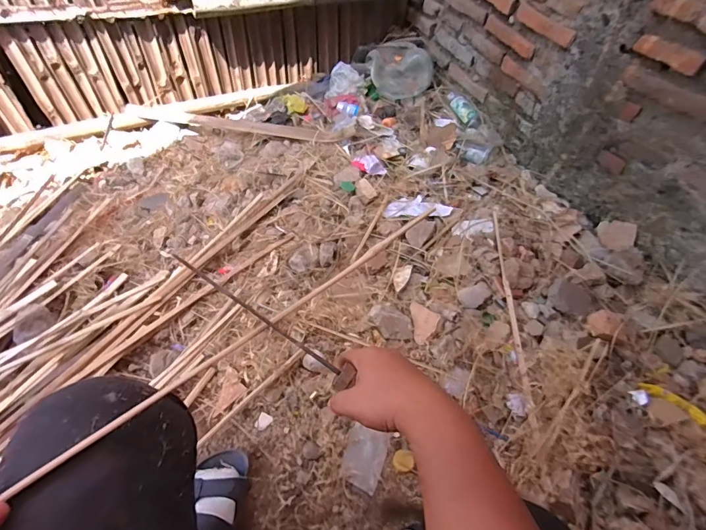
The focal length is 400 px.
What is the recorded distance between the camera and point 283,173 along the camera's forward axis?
122.2cm

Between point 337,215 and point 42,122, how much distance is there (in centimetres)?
93.0

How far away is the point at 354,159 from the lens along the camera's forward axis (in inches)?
48.02

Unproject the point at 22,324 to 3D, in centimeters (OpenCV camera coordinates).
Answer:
(-72.4, 13.0, 88.6)

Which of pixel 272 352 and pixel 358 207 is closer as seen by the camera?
pixel 272 352

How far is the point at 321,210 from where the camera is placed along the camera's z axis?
1123mm

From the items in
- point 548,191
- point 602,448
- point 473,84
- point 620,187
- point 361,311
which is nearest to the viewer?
point 602,448

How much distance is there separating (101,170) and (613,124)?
4.582ft

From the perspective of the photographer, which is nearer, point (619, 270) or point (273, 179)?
point (619, 270)

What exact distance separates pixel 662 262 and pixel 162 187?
1.367 metres

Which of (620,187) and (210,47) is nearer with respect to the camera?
(620,187)

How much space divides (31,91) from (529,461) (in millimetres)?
1546

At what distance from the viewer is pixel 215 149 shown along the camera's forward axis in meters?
1.280

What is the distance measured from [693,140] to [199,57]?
136.7 cm

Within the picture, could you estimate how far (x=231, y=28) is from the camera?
1.278m

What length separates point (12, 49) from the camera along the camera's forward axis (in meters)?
1.075

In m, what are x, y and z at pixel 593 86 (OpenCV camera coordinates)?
(0.600, -0.446, 1.009)

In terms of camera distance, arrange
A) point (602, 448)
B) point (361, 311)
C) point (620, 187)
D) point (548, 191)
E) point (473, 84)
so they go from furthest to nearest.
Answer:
1. point (473, 84)
2. point (548, 191)
3. point (620, 187)
4. point (361, 311)
5. point (602, 448)

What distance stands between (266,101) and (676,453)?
57.54 inches

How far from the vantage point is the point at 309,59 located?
1.479m

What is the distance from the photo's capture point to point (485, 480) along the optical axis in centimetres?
30.5

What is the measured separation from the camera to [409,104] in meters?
1.431

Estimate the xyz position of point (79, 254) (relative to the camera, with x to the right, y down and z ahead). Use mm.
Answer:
(-677, -27, 1002)
